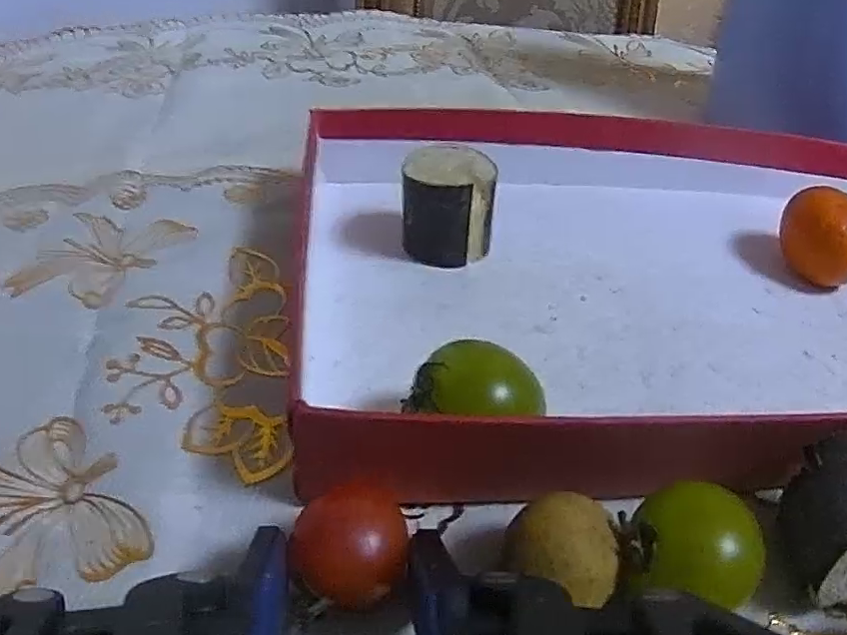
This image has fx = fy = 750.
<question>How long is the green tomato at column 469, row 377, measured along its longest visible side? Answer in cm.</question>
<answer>3.1 cm</answer>
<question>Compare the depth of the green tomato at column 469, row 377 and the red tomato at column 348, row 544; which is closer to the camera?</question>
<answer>the red tomato</answer>
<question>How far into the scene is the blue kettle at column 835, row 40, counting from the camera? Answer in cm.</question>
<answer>31.9 cm</answer>
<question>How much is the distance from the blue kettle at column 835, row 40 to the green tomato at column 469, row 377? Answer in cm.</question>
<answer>33.0 cm</answer>
